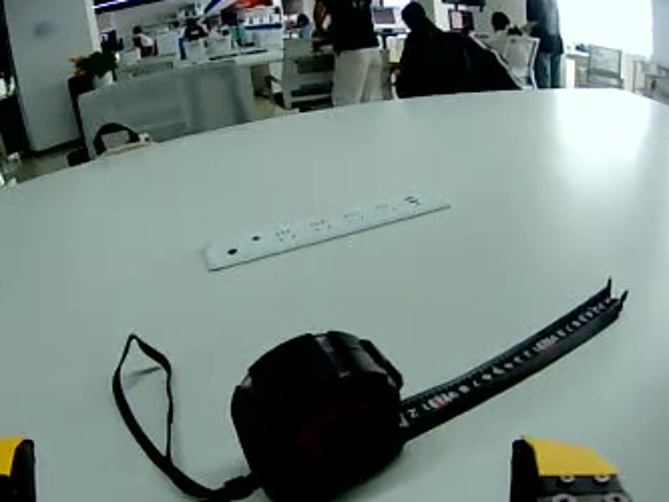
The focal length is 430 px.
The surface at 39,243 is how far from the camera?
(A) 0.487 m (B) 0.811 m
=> A
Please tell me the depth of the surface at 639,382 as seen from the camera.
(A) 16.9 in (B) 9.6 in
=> B
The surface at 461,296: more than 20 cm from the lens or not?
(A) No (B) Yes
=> B
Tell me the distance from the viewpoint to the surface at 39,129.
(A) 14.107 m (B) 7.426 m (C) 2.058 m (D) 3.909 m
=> D
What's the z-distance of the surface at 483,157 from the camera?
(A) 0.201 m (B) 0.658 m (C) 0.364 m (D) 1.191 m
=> B
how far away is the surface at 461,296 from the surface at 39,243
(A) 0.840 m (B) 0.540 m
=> B
